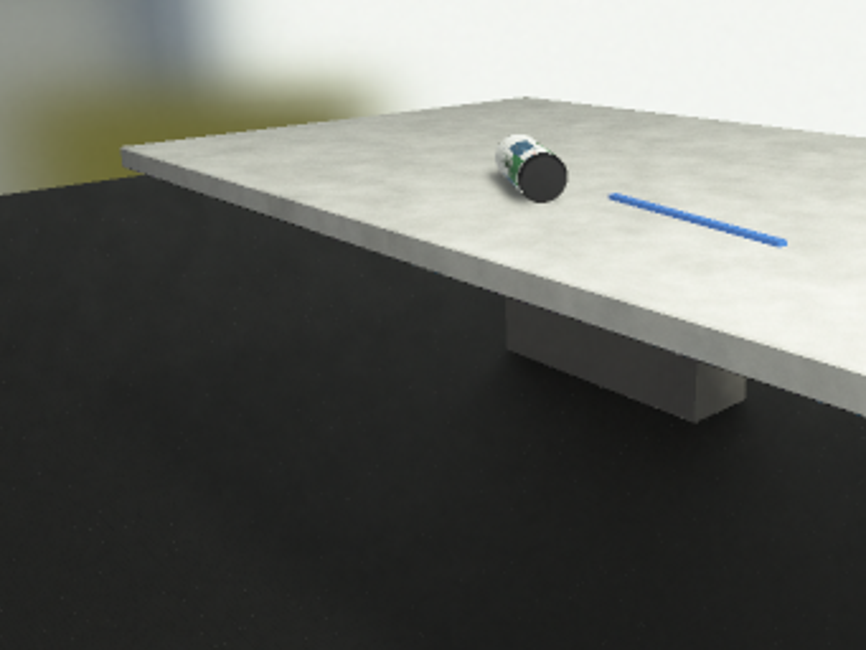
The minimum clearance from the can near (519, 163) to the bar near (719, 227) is 5 centimetres.
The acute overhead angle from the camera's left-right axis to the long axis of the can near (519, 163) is 83 deg.
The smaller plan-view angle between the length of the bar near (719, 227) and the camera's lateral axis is 62 deg.
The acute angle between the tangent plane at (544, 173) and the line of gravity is 1 deg.
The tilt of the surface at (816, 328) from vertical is 90 deg.
